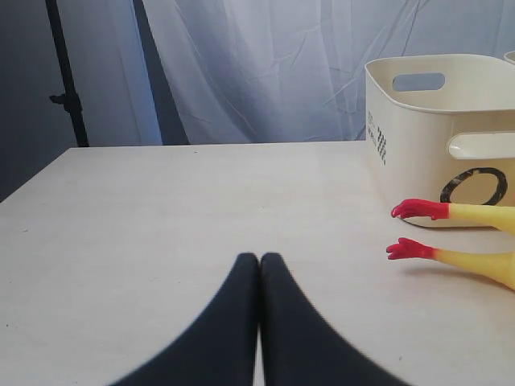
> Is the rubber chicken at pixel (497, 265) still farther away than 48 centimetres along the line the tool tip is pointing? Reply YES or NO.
NO.
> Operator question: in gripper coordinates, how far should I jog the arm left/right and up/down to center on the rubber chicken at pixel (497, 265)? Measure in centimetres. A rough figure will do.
Right by 21 centimetres, then down by 12 centimetres.
